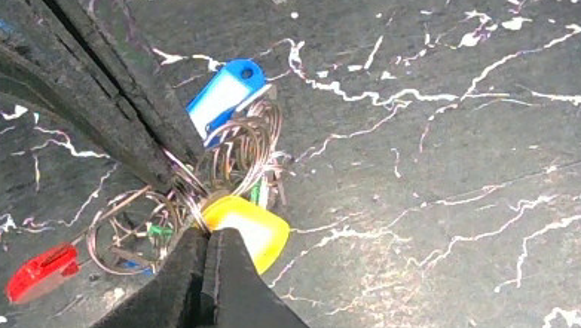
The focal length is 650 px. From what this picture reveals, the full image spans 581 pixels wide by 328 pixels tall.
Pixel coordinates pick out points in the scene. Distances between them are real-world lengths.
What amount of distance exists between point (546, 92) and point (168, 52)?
6.86 inches

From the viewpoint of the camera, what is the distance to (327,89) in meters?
0.30

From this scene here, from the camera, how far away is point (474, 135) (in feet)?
0.97

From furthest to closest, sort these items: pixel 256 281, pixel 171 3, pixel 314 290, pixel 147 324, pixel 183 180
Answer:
1. pixel 171 3
2. pixel 314 290
3. pixel 183 180
4. pixel 256 281
5. pixel 147 324

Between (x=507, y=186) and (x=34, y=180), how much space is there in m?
0.21

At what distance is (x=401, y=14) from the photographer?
0.31m

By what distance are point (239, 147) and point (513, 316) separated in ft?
0.57

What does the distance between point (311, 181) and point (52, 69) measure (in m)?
0.19

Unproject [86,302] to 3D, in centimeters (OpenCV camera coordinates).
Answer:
(-9.1, 6.2, 28.1)

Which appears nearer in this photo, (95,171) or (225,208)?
(225,208)

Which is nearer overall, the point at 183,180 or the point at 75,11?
the point at 75,11

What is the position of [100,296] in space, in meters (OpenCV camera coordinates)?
(-0.085, 0.059, 0.281)

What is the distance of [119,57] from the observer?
0.12 m

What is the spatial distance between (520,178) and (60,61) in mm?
234

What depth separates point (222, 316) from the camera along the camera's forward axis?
0.09 metres

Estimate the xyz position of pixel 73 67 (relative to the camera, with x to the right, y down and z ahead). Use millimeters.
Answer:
(-38, -17, 111)

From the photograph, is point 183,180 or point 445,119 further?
point 445,119

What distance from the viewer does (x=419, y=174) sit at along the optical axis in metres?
0.29

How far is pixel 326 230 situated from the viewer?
0.29 metres

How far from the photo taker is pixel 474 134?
0.30m

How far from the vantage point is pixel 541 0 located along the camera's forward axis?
1.011 ft

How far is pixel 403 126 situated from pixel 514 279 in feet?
0.27

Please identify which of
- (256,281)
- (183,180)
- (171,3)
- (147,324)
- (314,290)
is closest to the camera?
(147,324)
